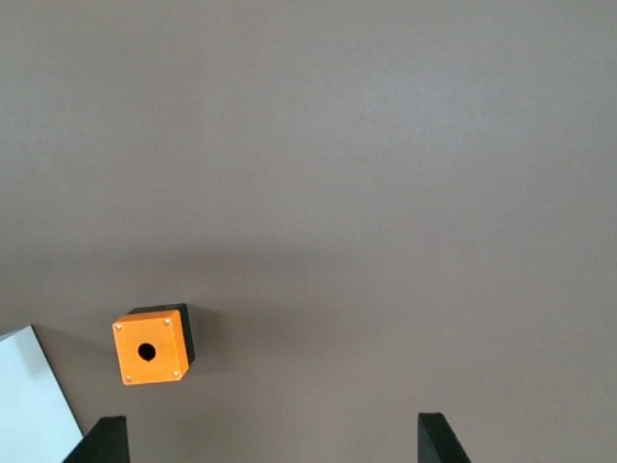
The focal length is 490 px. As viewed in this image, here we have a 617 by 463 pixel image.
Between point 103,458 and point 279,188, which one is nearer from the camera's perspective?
point 103,458

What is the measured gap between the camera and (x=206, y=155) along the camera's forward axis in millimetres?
602

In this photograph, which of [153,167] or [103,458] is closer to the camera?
[103,458]

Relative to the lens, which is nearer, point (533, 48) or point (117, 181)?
point (533, 48)

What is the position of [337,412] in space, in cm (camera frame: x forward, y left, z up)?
(63.9, -3.8, -23.8)

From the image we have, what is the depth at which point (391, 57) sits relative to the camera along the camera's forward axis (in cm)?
57.5

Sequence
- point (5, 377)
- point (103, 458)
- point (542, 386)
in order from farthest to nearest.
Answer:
point (542, 386) → point (5, 377) → point (103, 458)

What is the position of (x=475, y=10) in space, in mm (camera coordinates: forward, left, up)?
(563, -190, 251)

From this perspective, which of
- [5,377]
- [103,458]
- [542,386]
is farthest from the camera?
[542,386]

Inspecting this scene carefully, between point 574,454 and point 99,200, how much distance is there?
692 mm

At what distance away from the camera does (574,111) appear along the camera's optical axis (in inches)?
22.55

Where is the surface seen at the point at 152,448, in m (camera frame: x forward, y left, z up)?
(0.661, 0.214, -0.296)

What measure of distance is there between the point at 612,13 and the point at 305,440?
0.634 meters

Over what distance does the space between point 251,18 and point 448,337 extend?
455 mm

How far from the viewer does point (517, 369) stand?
619 millimetres

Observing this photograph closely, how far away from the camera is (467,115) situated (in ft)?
1.902

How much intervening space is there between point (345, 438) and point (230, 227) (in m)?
0.316

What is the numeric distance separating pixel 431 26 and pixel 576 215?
283 mm

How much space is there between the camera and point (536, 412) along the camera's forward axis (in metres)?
0.625

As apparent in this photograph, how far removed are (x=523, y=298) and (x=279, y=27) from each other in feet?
1.443

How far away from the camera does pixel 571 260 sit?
0.596 m

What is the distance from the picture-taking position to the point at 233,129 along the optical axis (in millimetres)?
596

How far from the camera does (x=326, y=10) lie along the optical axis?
57.2cm
